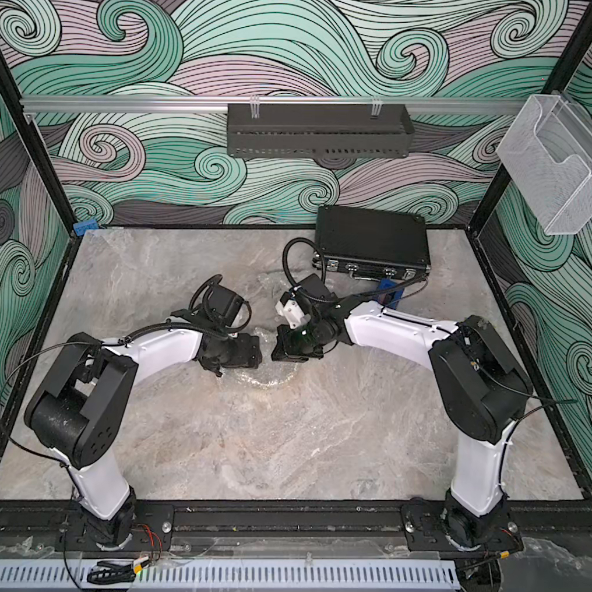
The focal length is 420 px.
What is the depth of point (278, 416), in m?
0.886
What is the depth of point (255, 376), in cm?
87.7
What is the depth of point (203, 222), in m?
1.270
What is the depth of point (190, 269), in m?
1.144
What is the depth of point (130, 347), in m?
0.540
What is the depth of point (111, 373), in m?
0.480
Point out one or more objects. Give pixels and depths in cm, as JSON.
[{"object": "black base rail", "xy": [57, 515], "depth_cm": 76.0}, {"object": "blue corner clip", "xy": [80, 228], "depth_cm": 124.5}]
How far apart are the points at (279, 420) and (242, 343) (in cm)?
18.4
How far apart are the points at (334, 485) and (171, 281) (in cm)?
61.3
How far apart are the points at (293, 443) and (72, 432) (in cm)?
50.4
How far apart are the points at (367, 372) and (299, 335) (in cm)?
23.3
